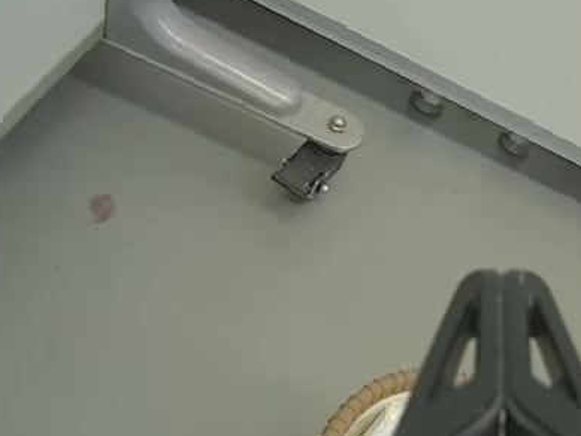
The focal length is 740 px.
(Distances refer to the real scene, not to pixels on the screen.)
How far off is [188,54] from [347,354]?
0.850 feet

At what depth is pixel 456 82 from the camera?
68.4 cm

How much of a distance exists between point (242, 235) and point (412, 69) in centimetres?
22.7

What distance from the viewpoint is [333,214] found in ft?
2.156

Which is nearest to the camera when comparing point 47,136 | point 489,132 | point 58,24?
point 58,24

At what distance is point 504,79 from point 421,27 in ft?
0.292

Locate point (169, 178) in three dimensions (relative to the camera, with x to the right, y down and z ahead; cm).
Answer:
(-9.2, -3.2, 64.1)

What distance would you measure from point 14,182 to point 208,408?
225mm

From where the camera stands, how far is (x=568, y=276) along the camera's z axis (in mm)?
679

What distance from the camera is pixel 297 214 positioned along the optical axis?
0.647 meters

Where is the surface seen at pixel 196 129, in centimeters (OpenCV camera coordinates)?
(-7.5, -7.7, 67.7)

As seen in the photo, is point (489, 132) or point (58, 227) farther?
point (489, 132)

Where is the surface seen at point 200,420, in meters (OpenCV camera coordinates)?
(-0.057, 0.138, 0.522)

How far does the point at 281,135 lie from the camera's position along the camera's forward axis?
0.698 metres

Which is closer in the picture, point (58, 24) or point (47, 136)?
point (58, 24)

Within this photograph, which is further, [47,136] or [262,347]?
[47,136]

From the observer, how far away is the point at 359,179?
0.689 m

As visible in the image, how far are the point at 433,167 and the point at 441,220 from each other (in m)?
0.066

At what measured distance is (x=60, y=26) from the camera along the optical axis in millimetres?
542

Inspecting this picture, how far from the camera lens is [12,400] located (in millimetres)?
508

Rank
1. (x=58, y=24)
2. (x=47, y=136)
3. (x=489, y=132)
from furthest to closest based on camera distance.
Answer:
(x=489, y=132) > (x=47, y=136) > (x=58, y=24)

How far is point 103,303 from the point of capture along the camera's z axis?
0.561 m

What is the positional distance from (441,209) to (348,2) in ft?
0.675
